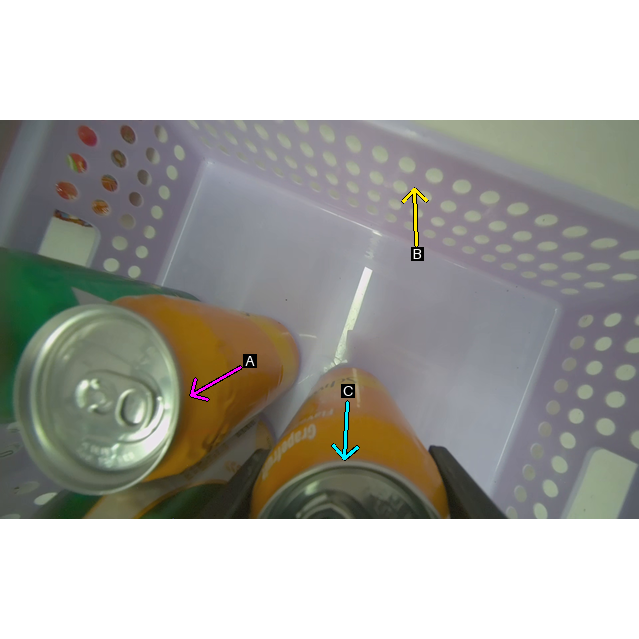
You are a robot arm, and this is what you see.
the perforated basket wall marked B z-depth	12.7 centimetres
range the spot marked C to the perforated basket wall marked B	13.3 centimetres
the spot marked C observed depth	6.4 centimetres
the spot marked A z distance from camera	7.5 centimetres
